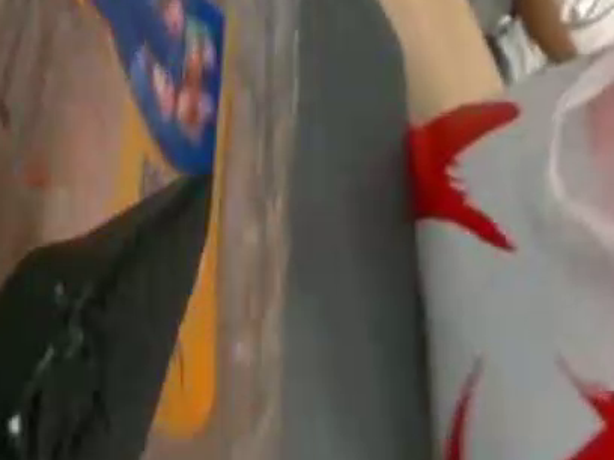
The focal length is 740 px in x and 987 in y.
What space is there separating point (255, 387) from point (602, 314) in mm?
162

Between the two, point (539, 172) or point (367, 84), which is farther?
point (367, 84)

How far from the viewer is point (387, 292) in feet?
1.30

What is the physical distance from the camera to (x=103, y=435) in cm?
9.8

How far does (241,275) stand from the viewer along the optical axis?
0.918 feet

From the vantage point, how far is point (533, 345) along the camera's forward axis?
1.140ft

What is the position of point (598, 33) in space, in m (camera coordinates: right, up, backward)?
(0.814, 0.414, -1.935)

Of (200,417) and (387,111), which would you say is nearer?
(200,417)

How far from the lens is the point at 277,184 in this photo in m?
0.32

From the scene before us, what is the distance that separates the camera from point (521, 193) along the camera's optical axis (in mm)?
385

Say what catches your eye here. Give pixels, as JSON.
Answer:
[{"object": "tray", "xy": [91, 121]}]

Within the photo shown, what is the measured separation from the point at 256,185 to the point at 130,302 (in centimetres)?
20.2

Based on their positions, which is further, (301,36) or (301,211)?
(301,36)

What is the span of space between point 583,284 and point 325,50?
16.9 cm

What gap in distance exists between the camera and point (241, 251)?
0.28 metres

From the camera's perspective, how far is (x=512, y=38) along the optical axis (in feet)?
6.51

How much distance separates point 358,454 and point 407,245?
139mm

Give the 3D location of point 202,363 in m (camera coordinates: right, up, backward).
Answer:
(-0.033, -0.032, -0.246)
